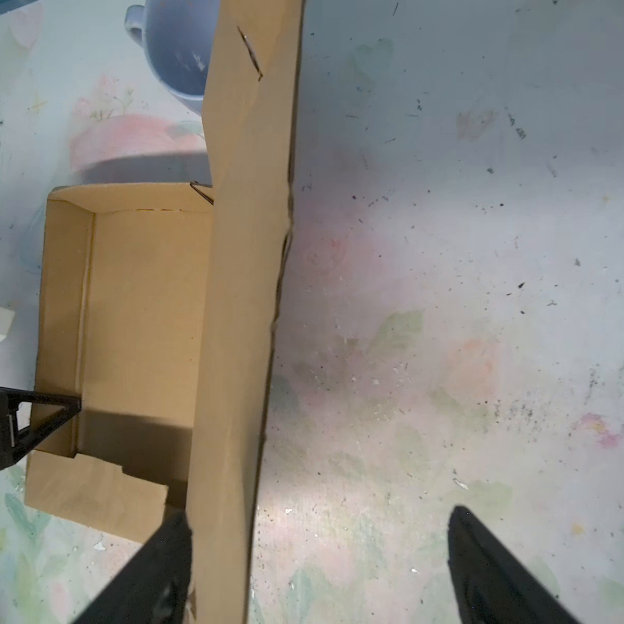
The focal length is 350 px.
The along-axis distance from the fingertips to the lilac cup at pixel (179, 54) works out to 295 millimeters.
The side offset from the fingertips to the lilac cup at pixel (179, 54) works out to 114 millimeters left.
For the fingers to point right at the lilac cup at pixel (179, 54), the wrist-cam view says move up.
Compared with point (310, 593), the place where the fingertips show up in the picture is higher.
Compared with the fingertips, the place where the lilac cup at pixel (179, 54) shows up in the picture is higher.
